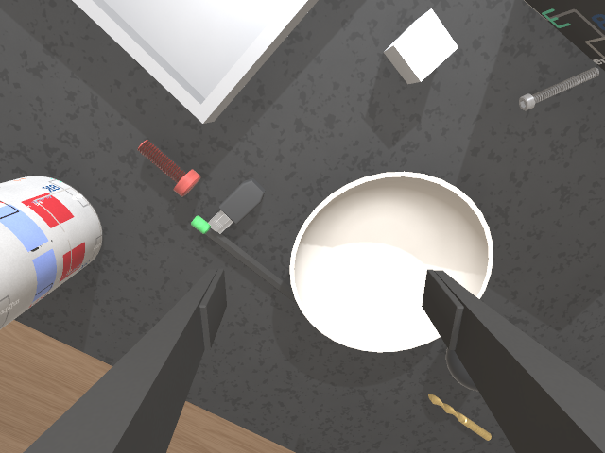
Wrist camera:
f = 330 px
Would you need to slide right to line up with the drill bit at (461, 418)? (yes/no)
yes

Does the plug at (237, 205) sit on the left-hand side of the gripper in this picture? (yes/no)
yes

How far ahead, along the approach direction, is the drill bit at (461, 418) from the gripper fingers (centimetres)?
11.6 centimetres

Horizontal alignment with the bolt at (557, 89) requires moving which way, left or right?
right

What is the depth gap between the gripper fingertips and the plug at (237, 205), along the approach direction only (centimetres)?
10.7 centimetres

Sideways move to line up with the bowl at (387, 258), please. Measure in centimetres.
5.6 centimetres right

